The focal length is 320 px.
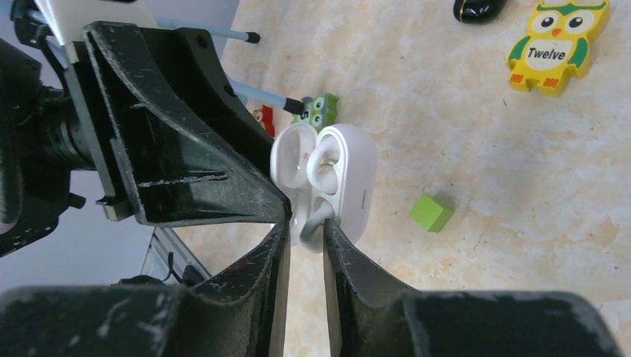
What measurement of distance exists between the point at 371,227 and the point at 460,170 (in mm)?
111

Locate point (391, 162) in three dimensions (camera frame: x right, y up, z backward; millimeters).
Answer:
(82, 20, -353)

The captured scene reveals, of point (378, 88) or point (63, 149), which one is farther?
point (378, 88)

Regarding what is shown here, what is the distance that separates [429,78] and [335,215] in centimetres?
25.1

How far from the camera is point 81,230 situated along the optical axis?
2.188ft

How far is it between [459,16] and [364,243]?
0.248 meters

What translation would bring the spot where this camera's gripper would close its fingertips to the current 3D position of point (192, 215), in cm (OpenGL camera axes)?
(-6.1, 0.2, -2.0)

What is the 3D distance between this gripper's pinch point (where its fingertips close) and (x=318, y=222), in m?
0.006

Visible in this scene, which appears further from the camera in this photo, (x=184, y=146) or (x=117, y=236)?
(x=117, y=236)

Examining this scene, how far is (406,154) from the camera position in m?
0.341

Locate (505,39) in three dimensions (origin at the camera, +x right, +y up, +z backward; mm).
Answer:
(174, 129, -291)

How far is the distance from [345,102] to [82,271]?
2.223 feet

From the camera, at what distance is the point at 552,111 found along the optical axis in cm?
25.6

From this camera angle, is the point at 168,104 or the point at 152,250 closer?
the point at 168,104

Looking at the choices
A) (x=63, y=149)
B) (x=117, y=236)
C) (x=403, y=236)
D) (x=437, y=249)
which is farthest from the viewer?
(x=117, y=236)

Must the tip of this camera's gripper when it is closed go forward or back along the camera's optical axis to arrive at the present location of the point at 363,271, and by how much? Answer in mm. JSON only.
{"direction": "back", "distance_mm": 62}

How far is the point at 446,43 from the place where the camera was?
0.331 meters

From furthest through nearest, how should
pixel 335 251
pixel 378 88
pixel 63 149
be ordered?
pixel 378 88, pixel 63 149, pixel 335 251

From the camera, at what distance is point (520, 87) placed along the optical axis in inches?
10.55

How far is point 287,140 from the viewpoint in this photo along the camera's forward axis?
14.7cm

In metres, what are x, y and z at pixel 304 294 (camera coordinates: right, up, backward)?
(-0.014, -0.144, -0.405)

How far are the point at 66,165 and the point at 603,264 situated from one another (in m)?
0.373

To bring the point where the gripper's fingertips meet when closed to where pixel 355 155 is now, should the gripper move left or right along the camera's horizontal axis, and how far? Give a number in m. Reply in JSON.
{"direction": "right", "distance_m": 0.021}

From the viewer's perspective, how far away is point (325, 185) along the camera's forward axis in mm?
146

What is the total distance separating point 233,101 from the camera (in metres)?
0.183

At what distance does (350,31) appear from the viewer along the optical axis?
1.417 ft

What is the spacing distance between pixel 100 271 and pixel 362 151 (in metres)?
0.791
